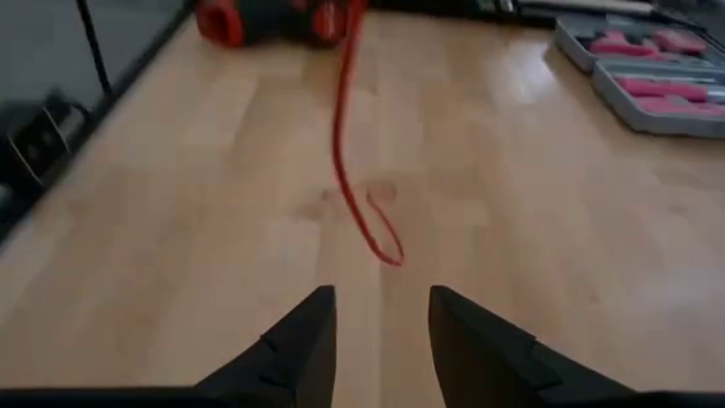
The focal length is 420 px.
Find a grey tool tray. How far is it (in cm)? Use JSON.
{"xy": [579, 27], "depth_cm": 56.9}
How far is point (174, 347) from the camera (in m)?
0.230
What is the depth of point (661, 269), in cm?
30.2
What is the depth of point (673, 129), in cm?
42.2
